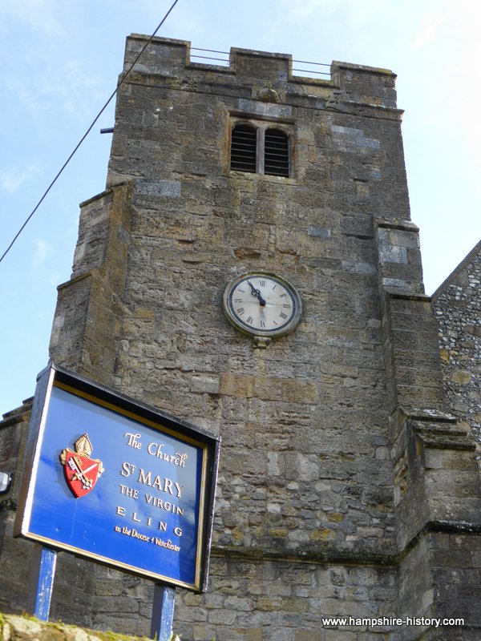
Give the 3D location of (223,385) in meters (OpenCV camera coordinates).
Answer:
(-0.20, 0.74, 10.79)

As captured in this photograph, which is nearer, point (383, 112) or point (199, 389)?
point (199, 389)

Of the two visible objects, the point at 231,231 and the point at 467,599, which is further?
the point at 231,231

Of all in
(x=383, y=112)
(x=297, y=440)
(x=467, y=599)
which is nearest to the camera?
(x=467, y=599)

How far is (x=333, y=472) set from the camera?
10391mm

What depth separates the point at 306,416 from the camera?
10.7 metres

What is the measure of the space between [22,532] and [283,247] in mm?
7286

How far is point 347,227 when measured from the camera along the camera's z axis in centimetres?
1250

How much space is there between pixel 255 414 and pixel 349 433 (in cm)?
109

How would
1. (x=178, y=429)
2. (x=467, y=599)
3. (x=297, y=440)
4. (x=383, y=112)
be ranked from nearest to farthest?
(x=178, y=429)
(x=467, y=599)
(x=297, y=440)
(x=383, y=112)

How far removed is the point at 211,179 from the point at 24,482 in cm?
769

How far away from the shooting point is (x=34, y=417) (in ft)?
19.2

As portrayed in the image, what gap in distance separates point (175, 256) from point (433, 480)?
172 inches

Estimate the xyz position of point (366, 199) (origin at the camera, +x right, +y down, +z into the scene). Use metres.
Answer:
(1.72, -1.66, 12.88)

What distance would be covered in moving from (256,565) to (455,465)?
7.39ft

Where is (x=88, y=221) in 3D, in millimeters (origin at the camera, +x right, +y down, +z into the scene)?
(-1897, -1236, 11781)

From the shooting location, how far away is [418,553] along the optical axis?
9.11m

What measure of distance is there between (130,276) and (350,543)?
4131mm

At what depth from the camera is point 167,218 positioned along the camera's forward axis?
12125 millimetres

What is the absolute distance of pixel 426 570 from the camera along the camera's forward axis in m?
8.82

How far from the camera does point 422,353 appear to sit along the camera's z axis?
10992 millimetres

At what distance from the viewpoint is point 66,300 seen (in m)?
10.8

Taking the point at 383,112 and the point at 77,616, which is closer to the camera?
the point at 77,616
